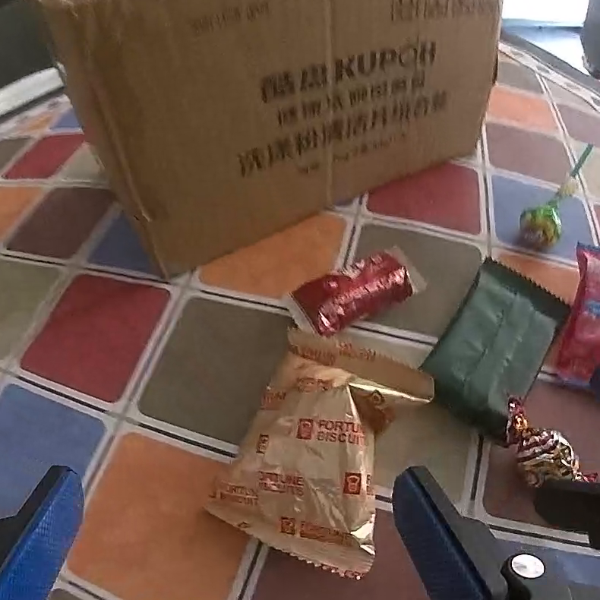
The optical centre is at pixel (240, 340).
Please provide the camera-relative position of the green packet as an (x, y, z) triple in m, using the convention x right, y up, z forward. -> (0.106, 0.000, 0.179)
In the camera's frame, with x right, y up, z forward, what is the (x, y, z) position of the lollipop in m? -> (0.167, 0.068, 0.200)
Where in 3D space is the red wrapper, relative to the camera? Use the camera axes x right, y up, z forward and give the answer in m. -> (0.051, 0.023, 0.197)
